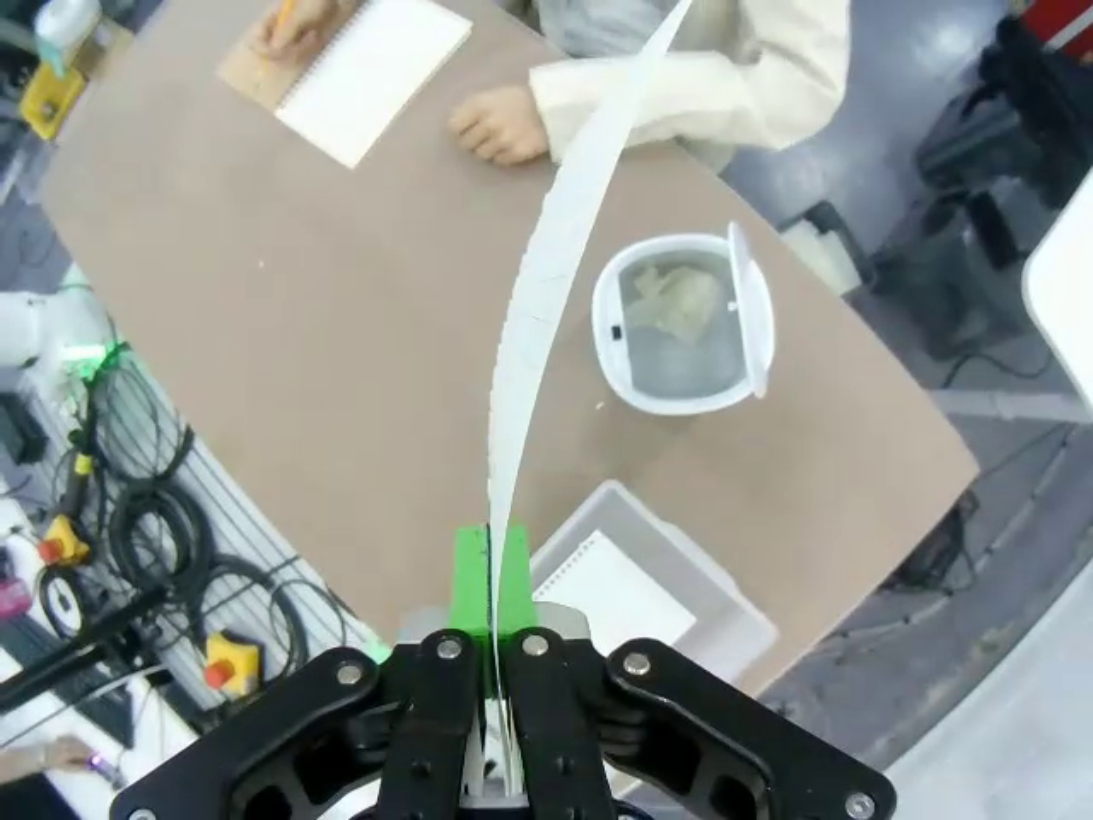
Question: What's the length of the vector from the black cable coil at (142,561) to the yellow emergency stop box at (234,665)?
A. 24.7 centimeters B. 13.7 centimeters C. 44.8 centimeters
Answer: A

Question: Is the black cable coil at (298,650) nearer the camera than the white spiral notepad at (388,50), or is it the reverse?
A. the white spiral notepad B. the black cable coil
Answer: A

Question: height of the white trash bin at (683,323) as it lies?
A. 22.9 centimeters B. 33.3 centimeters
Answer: A

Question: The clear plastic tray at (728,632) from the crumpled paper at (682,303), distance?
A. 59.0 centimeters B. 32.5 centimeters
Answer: B

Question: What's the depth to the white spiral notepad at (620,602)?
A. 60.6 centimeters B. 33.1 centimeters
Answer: A

